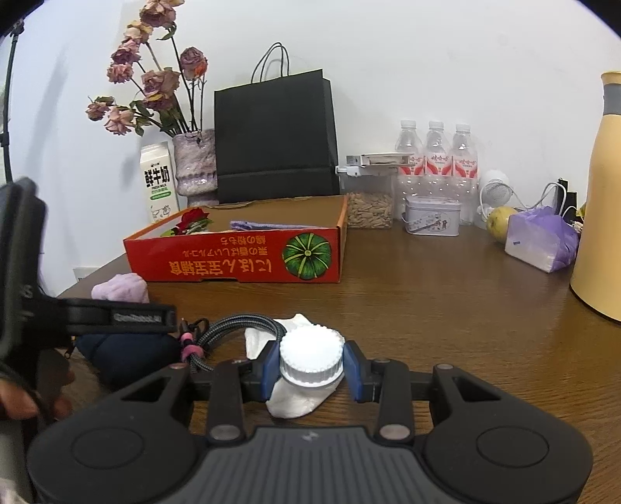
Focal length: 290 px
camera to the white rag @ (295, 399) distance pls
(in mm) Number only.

176

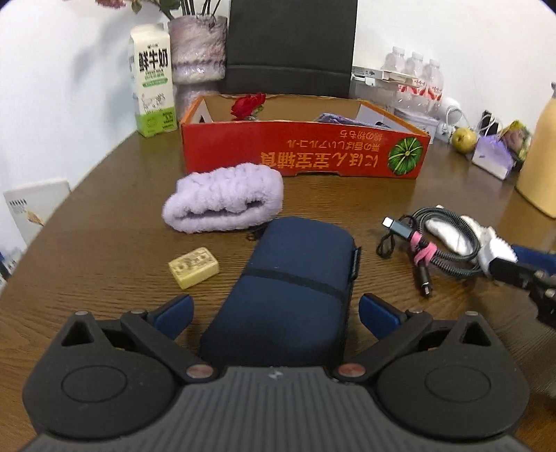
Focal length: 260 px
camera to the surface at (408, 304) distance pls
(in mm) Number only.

168

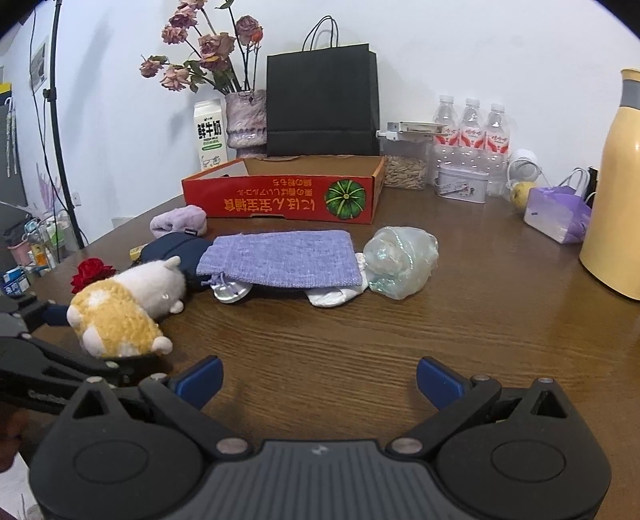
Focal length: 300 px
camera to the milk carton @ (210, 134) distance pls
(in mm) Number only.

623

